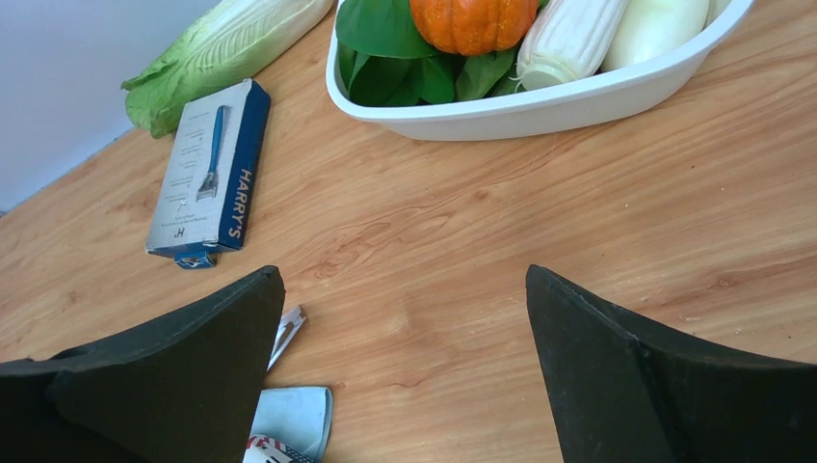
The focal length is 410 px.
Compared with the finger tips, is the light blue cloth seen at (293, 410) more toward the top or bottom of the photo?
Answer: Bottom
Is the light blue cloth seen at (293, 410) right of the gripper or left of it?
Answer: Left
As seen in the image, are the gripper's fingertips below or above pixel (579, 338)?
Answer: Above
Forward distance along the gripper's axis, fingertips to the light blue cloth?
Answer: 0.6 inches
